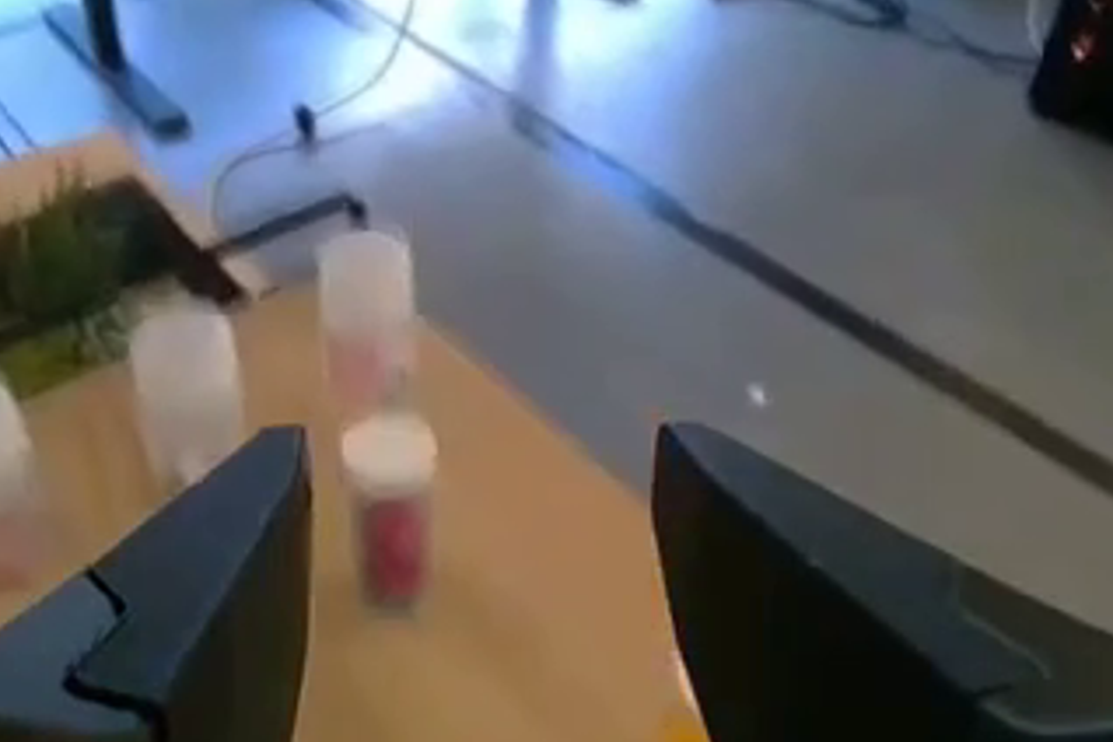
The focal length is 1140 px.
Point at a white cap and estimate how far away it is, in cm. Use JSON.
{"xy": [390, 449], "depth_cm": 31.1}
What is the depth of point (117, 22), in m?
2.850
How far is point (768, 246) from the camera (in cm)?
215.2
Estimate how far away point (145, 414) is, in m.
0.363
